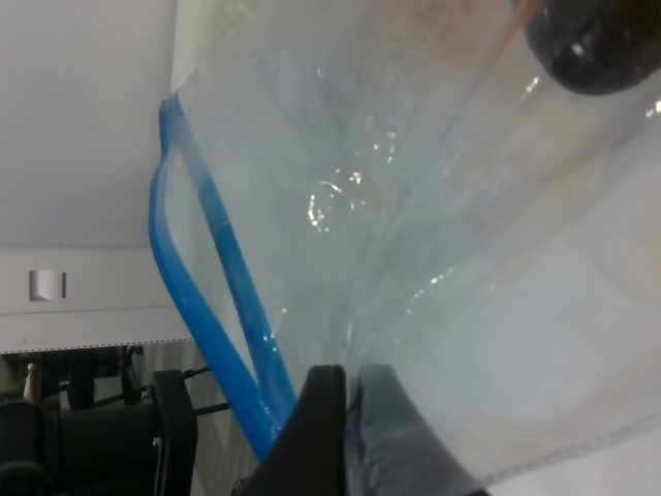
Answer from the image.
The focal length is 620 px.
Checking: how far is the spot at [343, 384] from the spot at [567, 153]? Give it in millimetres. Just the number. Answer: 182
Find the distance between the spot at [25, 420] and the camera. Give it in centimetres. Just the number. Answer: 57.4
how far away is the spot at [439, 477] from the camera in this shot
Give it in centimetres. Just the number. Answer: 8.0
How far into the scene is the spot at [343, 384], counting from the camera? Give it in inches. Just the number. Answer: 4.1
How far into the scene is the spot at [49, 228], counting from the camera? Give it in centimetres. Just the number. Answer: 96.9
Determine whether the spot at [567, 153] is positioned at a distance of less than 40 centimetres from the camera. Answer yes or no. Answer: Yes.
